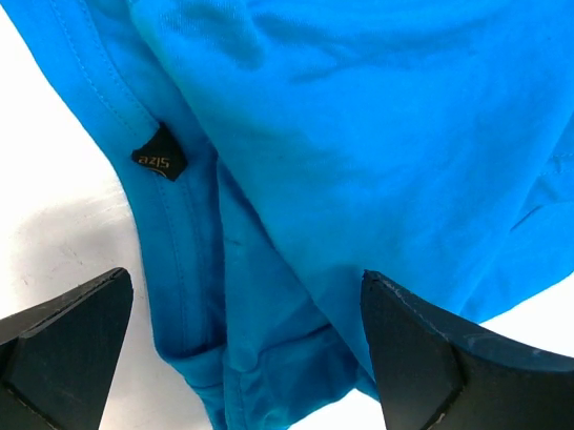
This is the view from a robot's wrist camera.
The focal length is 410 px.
The small black tag: how wide?
15 millimetres
Kindly provide the distance between the blue fabric at column 398, row 126 and the small black tag at column 163, row 156.
85 millimetres
Could you estimate how far the small black tag is from the camera?
144 millimetres
Estimate the camera's range to the blue fabric.
148 millimetres
